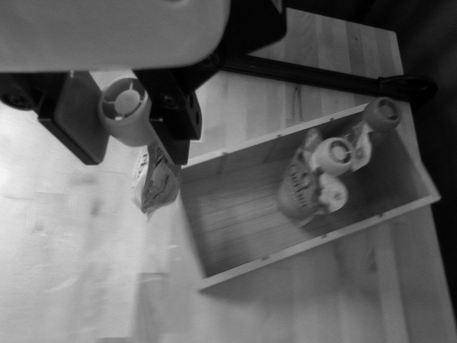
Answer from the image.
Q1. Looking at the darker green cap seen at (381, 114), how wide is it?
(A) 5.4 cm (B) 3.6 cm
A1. B

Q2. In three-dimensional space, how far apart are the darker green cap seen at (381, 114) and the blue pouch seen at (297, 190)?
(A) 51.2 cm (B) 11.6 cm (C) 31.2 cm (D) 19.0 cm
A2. B

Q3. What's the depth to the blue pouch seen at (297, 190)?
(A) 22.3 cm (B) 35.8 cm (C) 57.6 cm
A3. B

